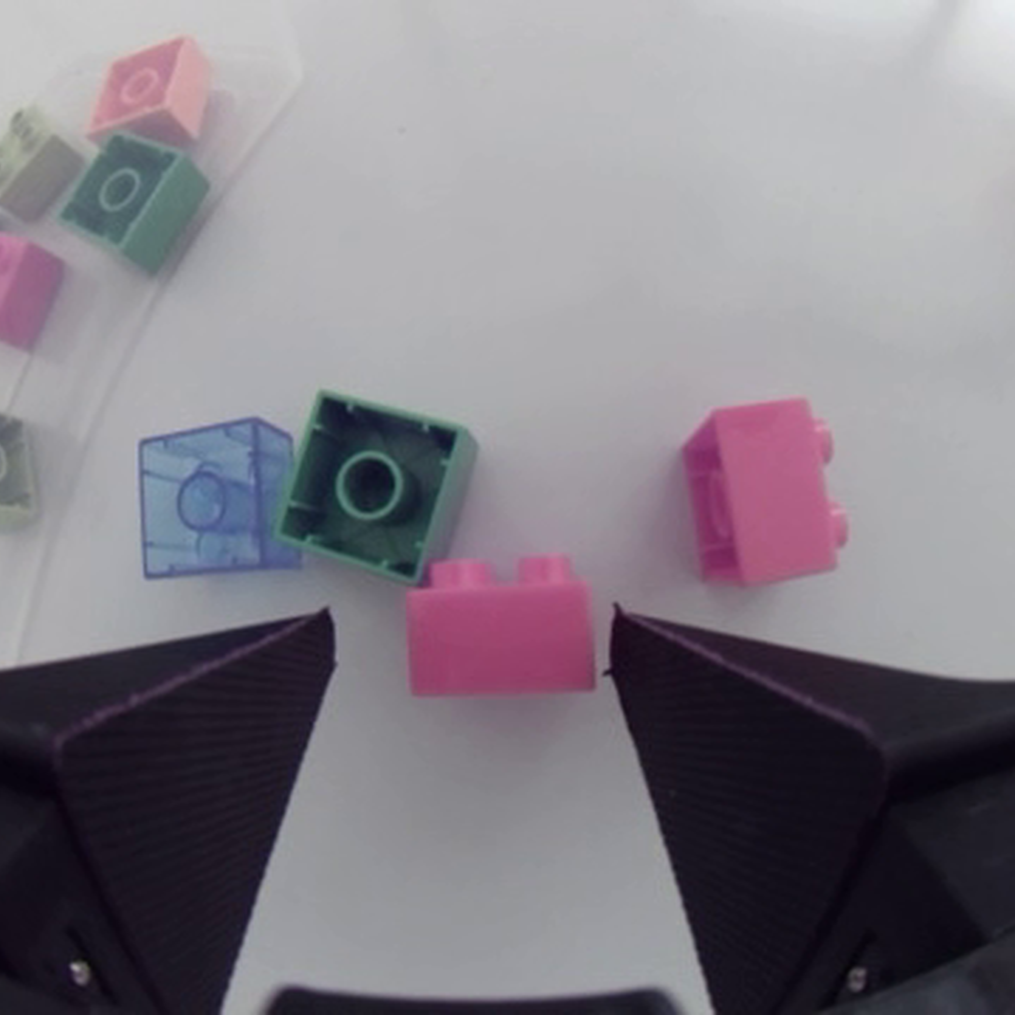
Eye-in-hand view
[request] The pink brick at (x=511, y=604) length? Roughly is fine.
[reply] 3 centimetres
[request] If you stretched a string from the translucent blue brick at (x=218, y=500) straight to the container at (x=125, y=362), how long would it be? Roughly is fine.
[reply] 7 centimetres
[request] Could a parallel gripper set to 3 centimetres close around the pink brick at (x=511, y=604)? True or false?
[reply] true
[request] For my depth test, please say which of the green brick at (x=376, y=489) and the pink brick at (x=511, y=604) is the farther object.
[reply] the green brick
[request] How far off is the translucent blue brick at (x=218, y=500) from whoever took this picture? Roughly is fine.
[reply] 13 centimetres
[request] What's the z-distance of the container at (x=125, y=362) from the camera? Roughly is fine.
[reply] 16 centimetres
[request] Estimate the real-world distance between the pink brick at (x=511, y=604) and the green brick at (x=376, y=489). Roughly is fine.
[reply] 4 centimetres
